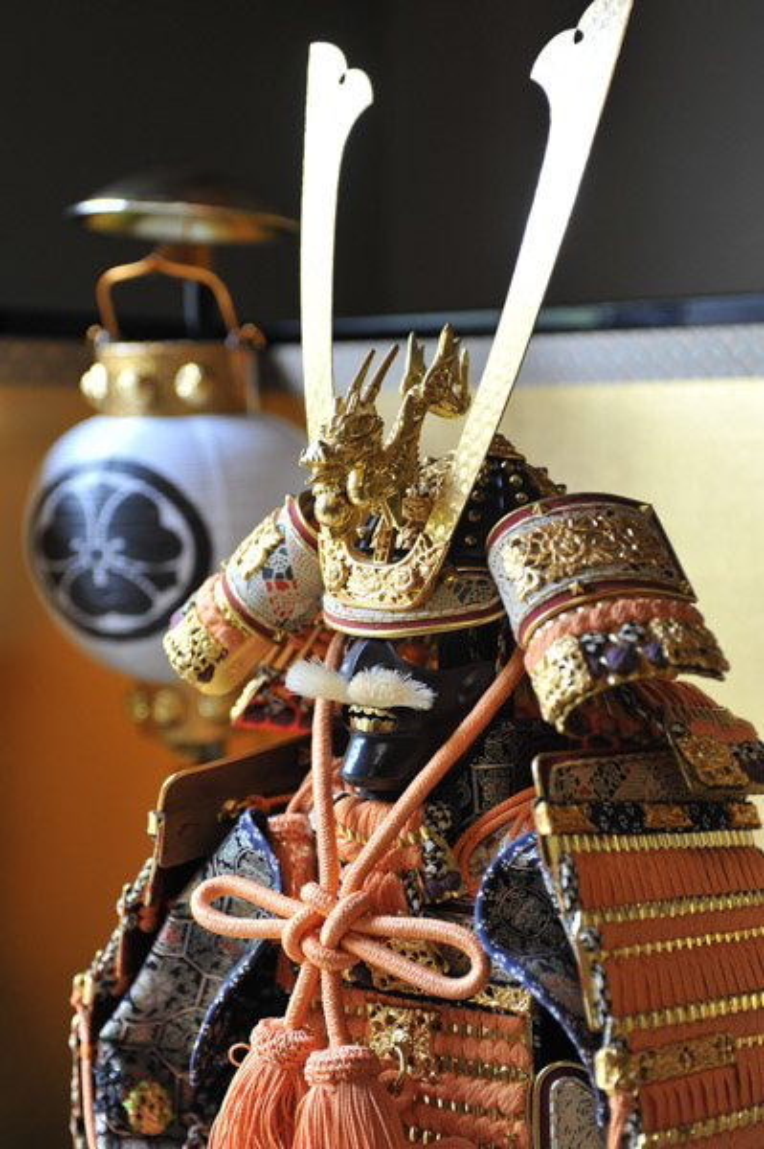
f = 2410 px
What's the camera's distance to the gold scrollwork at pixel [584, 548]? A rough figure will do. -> It's about 96 cm away.
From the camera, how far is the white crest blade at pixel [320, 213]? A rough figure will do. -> That's 108 cm.
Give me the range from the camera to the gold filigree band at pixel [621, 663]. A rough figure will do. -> I'd say 92 cm.
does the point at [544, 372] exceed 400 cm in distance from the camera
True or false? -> False.
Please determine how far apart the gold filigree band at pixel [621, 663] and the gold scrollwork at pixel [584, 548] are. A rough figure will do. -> Looks like 6 cm.
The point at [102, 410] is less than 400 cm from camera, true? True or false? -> True.
